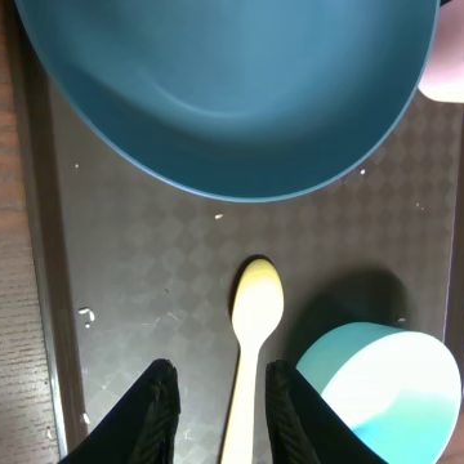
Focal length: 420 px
Operator: From the spot where the gripper fingertips meet, where is the light blue plastic cup? I want three numbers in mm, along the camera axes x right, y down, z forward.
Robot: [122, 68, 211]
